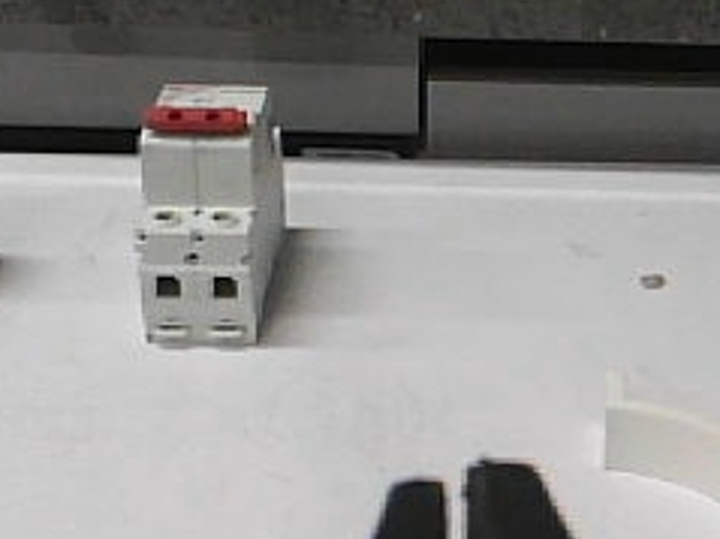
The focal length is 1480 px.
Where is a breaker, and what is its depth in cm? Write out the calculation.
Pixel: (209, 221)
Endpoints: (210, 85), (210, 344)
Span in pixels = 344 - 85 = 259 px
Physical span ≈ 8.3 cm
Depth = focal length * physical span / span in pixels = 1480 * 8.3 / 259 = 47.4 cm
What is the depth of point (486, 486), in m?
0.110
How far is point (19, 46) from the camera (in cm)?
56.8
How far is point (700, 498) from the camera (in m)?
0.409
